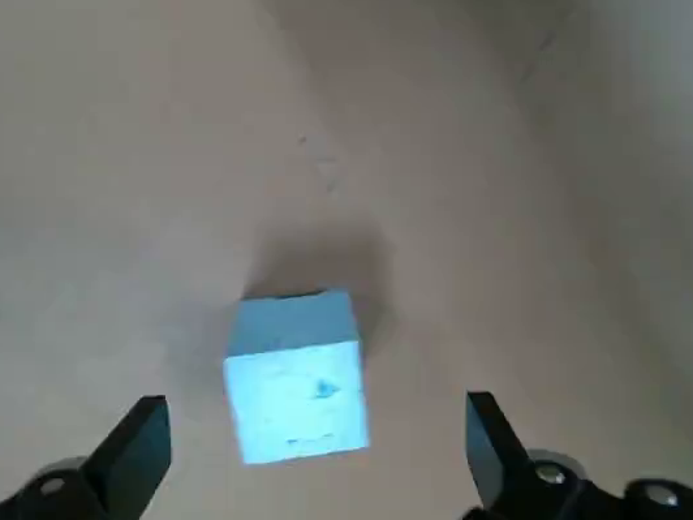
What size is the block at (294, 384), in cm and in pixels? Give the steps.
True size ≈ 8.1 cm
Edge pixels: (286, 295), (301, 457)
Size in the image = sqrt((301 - 286)^2 + (457 - 295)^2) = 163 px
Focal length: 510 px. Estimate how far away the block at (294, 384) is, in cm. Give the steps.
Distance from the camera = focal length * true size / size in the image = 510 * 8.1 / 163 = 25.3 cm
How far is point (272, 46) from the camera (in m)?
0.243
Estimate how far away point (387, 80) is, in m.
0.252
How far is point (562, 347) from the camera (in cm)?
30.2
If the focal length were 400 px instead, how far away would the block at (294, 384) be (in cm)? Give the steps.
Distance from the camera = focal length * true size / size in the image = 400 * 8.1 / 163 = 19.9 cm
